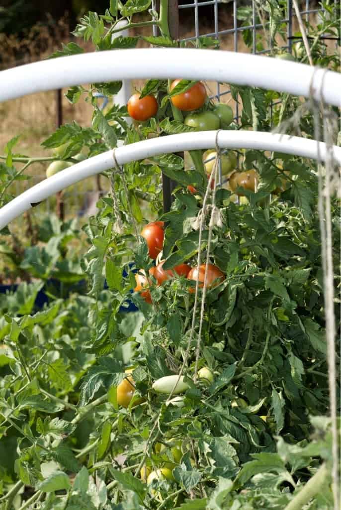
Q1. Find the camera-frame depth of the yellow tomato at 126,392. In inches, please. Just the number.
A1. 72.7

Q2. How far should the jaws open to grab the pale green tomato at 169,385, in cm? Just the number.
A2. 3.0

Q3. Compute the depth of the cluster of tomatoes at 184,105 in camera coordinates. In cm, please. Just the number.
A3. 180.3

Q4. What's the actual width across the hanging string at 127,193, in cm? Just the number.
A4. 0.3

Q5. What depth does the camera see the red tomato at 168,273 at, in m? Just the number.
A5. 1.796

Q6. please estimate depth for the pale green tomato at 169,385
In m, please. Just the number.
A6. 1.688

